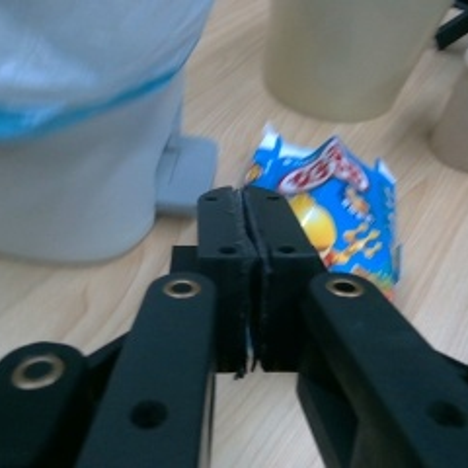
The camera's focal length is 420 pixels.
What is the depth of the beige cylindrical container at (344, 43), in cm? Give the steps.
Real span ≈ 12.7 cm
Opposite edges: (266, 60), (416, 60)
Span in the image = 416 - 266 = 150 px
Depth = focal length · real span / span in the image = 420 · 12.7 / 150 = 35.6 cm
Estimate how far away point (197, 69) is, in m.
0.431
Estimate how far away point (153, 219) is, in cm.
29.4
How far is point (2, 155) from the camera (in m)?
0.191
